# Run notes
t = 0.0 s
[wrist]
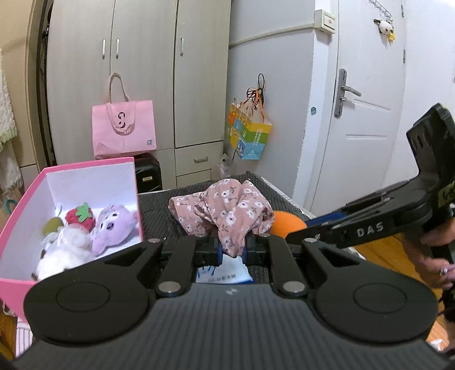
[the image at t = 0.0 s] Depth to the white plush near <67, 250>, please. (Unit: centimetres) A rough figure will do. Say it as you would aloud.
Twenty centimetres.
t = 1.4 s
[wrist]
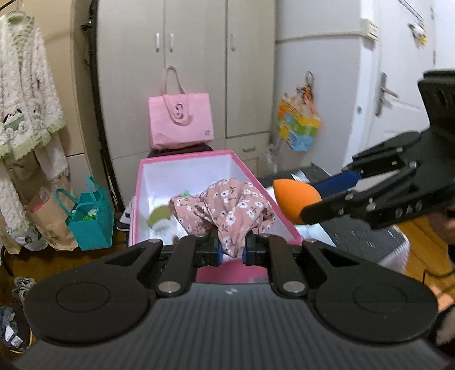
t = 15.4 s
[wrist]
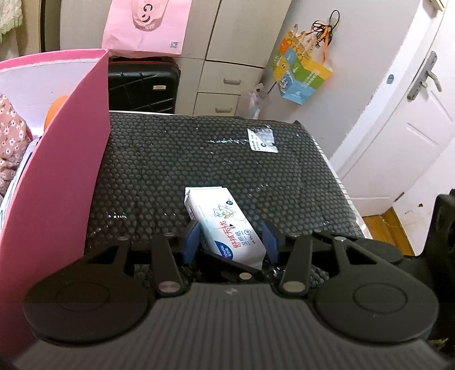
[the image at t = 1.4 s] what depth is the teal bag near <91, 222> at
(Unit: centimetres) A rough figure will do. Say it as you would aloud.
Eighty centimetres.
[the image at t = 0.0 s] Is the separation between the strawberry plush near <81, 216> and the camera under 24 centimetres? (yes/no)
No.
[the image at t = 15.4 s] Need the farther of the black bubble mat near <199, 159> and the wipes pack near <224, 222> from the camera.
The black bubble mat.
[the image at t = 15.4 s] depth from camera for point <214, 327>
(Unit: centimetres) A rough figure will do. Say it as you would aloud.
Four centimetres.
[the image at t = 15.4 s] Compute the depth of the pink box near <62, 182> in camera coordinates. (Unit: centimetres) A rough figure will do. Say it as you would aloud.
Ten centimetres.
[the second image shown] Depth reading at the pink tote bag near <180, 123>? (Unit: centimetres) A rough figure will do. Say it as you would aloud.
One hundred one centimetres.
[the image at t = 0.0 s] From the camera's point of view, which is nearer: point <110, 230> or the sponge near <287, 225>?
The sponge near <287, 225>.
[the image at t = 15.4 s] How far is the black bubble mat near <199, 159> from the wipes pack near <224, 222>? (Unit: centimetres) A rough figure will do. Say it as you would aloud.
Eleven centimetres.
